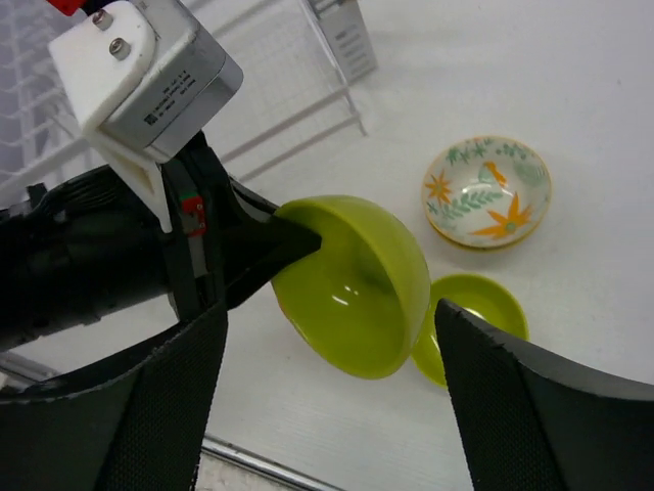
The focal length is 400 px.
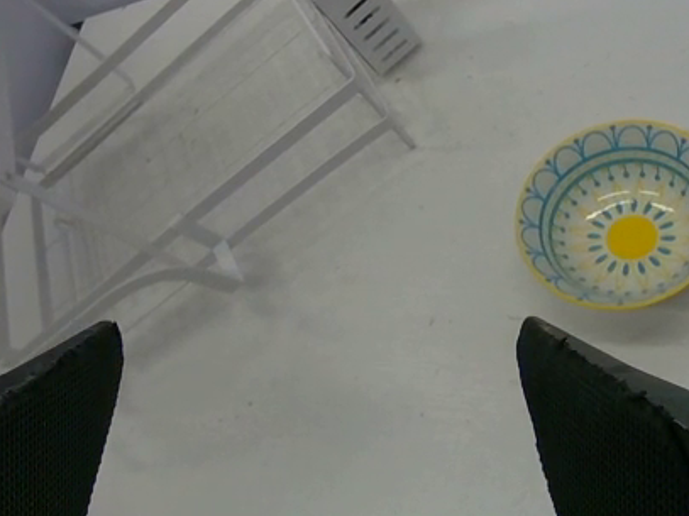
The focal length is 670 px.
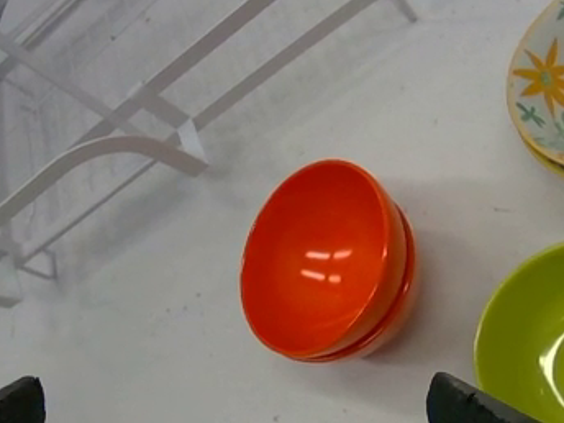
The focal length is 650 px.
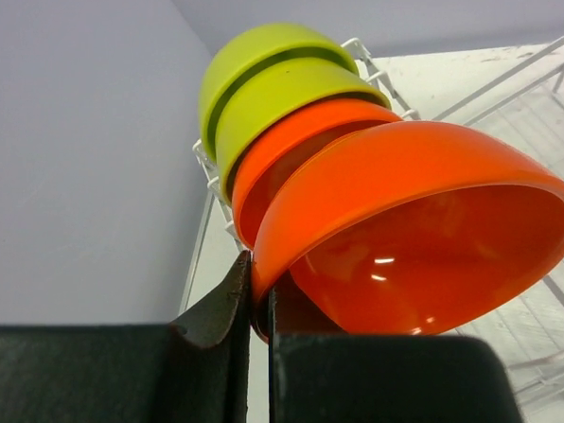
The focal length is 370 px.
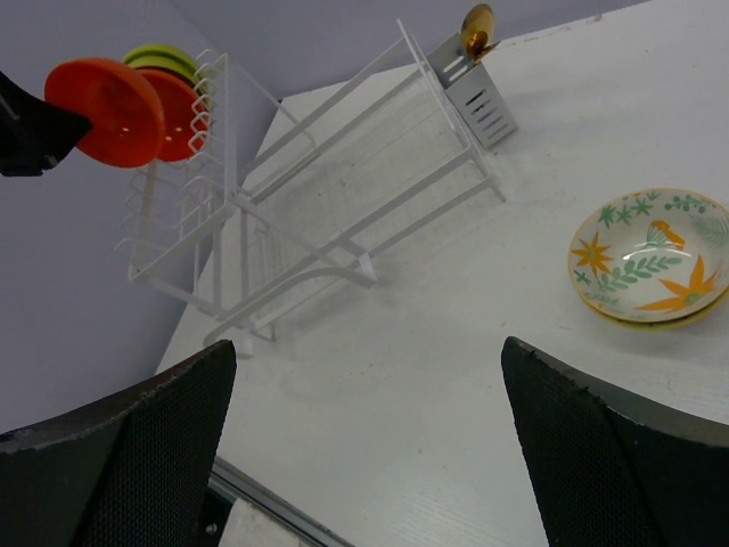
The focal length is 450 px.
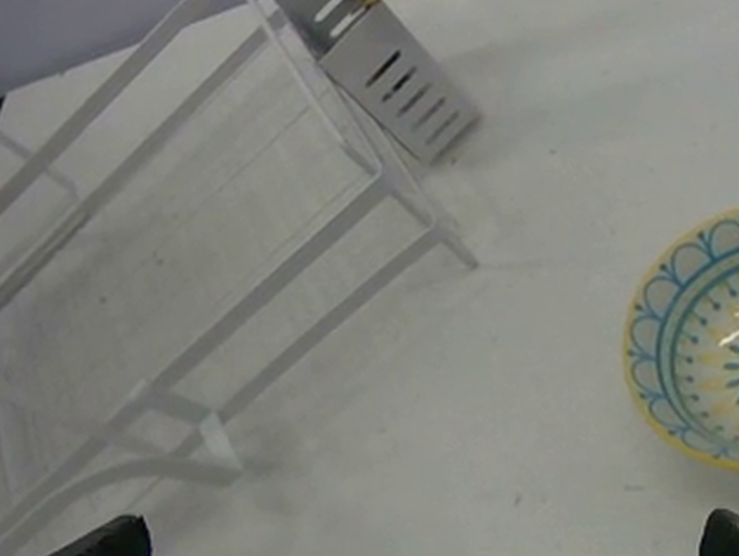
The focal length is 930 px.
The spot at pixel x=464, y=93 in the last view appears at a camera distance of 22.9 in.
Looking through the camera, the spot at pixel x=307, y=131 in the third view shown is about 19.7 in away.
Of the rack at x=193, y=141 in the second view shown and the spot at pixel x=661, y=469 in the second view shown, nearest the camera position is the spot at pixel x=661, y=469 in the second view shown.
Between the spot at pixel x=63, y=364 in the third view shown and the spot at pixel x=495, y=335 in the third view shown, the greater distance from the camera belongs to the spot at pixel x=63, y=364 in the third view shown.
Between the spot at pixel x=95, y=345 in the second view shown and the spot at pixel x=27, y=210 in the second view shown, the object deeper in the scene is the spot at pixel x=27, y=210 in the second view shown.
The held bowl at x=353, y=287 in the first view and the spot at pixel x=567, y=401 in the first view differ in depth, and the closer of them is the spot at pixel x=567, y=401 in the first view.
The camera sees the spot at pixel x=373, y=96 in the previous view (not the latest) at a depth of 30.6 in.
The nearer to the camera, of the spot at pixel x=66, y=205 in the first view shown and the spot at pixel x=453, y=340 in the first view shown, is the spot at pixel x=453, y=340 in the first view shown.
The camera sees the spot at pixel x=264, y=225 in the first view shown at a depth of 8.0 in.
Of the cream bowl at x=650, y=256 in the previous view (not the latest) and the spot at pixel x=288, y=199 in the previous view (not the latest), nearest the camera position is the cream bowl at x=650, y=256 in the previous view (not the latest).
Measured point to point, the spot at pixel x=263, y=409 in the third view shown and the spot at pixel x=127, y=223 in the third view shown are 9.1 in apart.
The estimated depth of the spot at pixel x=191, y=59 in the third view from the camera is 18.1 in.
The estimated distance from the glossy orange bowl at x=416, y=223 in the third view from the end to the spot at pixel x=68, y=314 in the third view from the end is 16.2 in.
